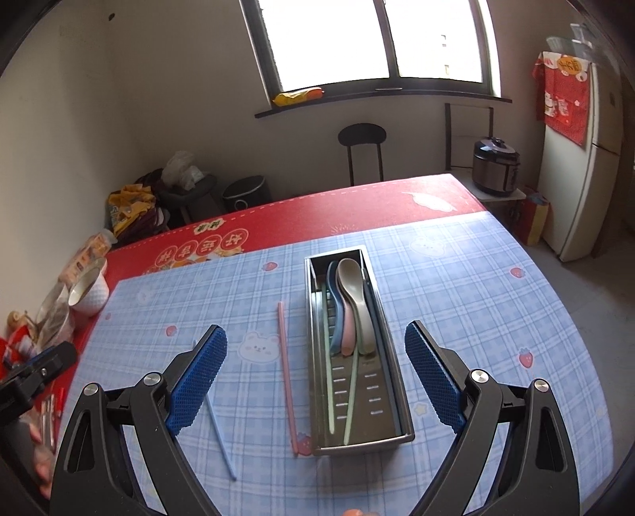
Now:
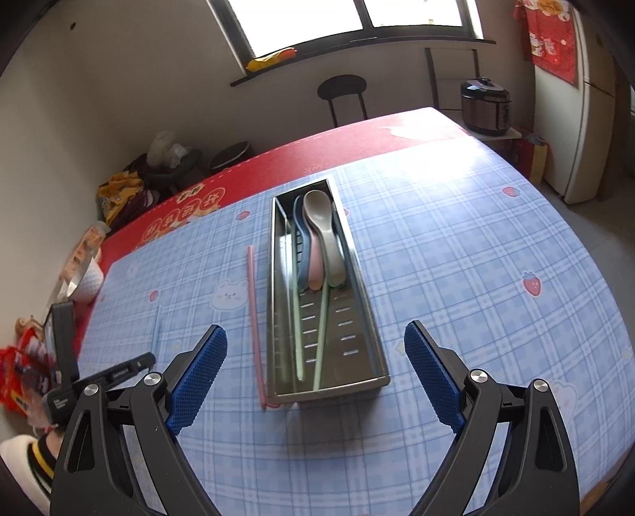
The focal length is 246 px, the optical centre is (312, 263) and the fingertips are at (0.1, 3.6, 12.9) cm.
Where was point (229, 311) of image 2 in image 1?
[259, 364]
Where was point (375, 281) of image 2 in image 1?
[399, 352]
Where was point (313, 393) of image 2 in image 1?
[344, 448]
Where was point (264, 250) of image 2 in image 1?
[294, 308]
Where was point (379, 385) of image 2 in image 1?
[403, 440]
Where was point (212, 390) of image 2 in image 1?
[242, 436]
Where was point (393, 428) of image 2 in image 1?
[409, 472]
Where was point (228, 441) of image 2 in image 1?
[257, 482]
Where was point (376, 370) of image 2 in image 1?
[400, 428]
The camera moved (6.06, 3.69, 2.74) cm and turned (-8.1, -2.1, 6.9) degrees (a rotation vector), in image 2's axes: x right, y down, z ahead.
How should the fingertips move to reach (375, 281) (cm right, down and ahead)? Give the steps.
In image 1: (399, 352)
Lens distortion: too large to triangulate
Depth ≈ 25.8 cm
Right of the camera = (x − centre x) × depth / focal length = (375 − 312) × 25.8 / 246 = 6.6 cm
Down from the camera = (y − centre y) × depth / focal length = (281 − 263) × 25.8 / 246 = 1.9 cm
From the fingertips = (right, down, depth) − fingertips = (6.6, 1.9, 25.8) − (0.1, 3.6, 12.9) = (6.5, -1.7, 12.9) cm
Between the fingers? no
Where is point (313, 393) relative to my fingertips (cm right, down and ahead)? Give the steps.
In image 1: (344, 448)
Lens distortion: too large to triangulate
Depth ≈ 16.7 cm
Right of the camera ≈ 0.0 cm
Down from the camera ≈ 9.8 cm
From the fingertips = (right, down, depth) − fingertips = (0.0, 9.8, 16.7) − (0.1, 3.6, 12.9) = (-0.1, 6.2, 3.8) cm
Between the fingers? no
